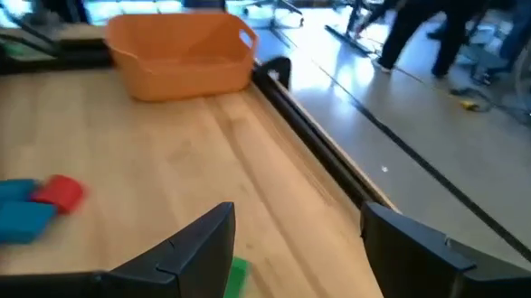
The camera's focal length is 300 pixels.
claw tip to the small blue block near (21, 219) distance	0.257 m
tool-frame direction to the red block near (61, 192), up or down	down
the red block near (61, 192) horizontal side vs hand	left
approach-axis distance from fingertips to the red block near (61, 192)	0.144 m
